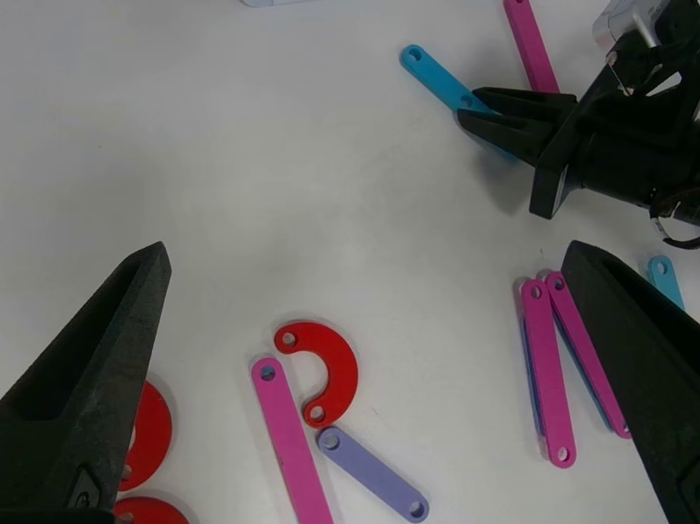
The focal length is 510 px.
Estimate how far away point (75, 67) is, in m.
0.34
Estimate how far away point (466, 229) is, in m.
0.37
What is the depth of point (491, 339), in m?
0.36
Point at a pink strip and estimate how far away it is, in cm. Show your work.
Position in the image: (540, 331)
Edges: (530, 281), (562, 467)
Apparent size = sqrt((562 - 530)**2 + (467 - 281)**2) = 189 px
Real size ~ 13.0 cm
Distance = focal length * real size / apparent size = 510 * 13.0 / 189 = 35.1 cm
